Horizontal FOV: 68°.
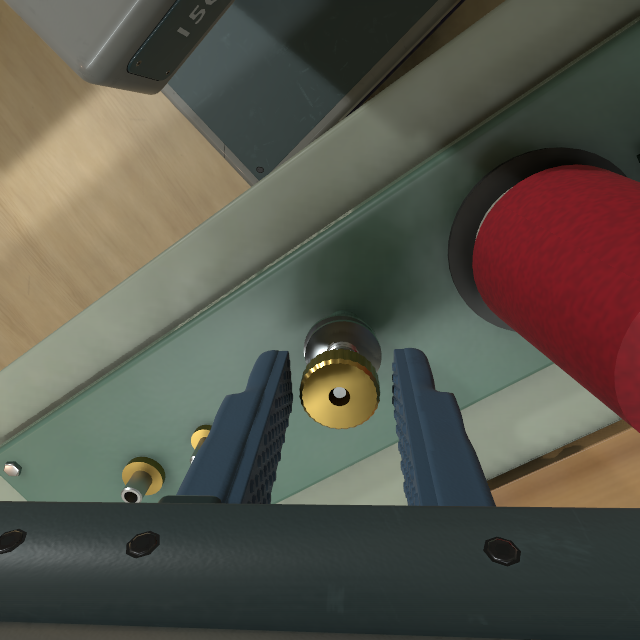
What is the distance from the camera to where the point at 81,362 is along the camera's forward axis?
23.0cm

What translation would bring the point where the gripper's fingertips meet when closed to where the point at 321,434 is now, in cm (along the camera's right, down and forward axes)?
(-0.7, 3.4, 5.6)

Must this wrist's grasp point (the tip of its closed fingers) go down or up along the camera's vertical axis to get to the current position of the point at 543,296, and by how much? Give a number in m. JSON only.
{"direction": "up", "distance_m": 0.025}

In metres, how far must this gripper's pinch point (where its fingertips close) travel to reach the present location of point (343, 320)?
0.020

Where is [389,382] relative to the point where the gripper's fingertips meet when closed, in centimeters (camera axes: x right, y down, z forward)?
(2.3, 0.8, 4.4)

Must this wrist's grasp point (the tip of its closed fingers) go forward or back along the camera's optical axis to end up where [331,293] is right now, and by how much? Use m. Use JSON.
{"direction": "forward", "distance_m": 0.031}

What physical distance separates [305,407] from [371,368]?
0.95 inches

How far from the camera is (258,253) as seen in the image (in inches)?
8.03

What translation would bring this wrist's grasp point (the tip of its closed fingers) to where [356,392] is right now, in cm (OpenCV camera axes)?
(0.4, 0.3, -1.7)

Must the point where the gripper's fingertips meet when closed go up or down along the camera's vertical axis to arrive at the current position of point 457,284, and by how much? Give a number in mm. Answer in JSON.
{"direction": "up", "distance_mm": 33}

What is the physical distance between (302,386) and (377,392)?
0.023 metres

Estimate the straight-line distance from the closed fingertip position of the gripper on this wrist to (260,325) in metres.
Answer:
0.053

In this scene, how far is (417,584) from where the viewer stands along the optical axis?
6.0 centimetres

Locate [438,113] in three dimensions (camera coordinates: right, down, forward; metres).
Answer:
(0.045, -0.078, 0.179)

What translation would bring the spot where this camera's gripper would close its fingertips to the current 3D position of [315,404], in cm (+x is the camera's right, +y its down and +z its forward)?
(-0.9, 0.8, -1.4)

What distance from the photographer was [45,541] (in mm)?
70

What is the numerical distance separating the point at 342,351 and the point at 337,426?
0.024 m

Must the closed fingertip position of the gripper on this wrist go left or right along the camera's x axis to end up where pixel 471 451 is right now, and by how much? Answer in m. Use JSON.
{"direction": "right", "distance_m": 0.026}

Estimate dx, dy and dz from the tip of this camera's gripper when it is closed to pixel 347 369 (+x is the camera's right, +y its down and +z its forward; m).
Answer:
(0.001, -0.004, -0.019)

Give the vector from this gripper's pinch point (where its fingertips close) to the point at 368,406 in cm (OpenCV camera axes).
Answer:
(0.8, 0.8, -1.5)
